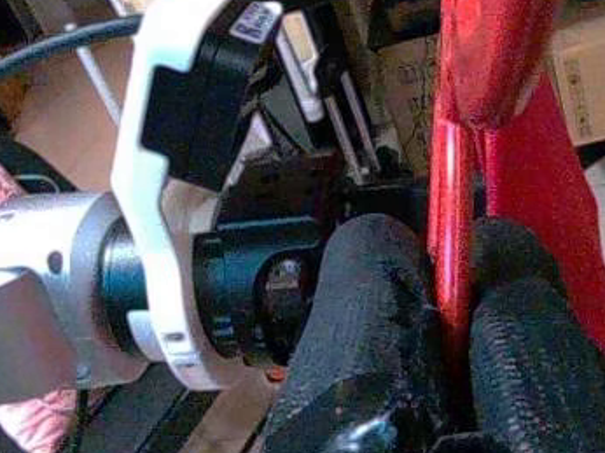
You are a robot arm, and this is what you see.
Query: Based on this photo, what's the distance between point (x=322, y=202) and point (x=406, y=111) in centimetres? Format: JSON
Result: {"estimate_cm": 135.6}
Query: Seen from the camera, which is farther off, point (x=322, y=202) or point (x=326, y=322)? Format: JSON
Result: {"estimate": "point (x=322, y=202)"}
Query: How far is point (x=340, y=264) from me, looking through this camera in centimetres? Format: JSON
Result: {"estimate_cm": 8.0}
